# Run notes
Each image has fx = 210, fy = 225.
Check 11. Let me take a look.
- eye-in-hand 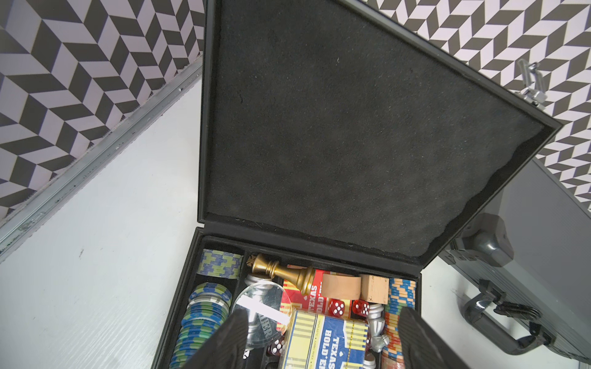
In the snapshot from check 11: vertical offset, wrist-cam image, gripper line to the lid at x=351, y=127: To line the gripper up with the lid at x=351, y=127 in its own frame, it must move 0.050m up.
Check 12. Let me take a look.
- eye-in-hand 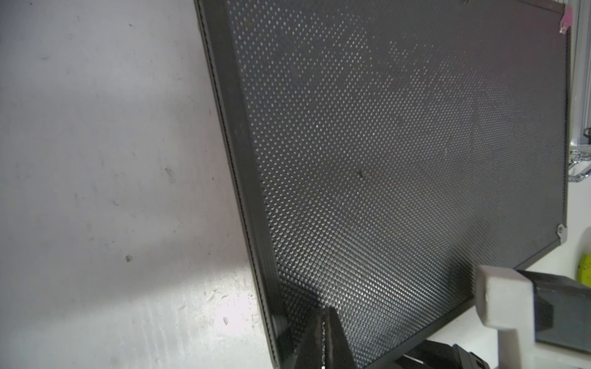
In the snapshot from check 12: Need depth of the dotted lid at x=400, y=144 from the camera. The camera sees the dotted lid at x=400, y=144 at a depth of 0.123m.
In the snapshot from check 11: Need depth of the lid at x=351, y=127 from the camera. Along the camera's viewing axis, the lid at x=351, y=127 is 0.184m out.
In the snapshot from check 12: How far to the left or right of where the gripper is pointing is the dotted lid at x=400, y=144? The sideways correction needed to align the end effector with the dotted lid at x=400, y=144 is 0.059m to the right.
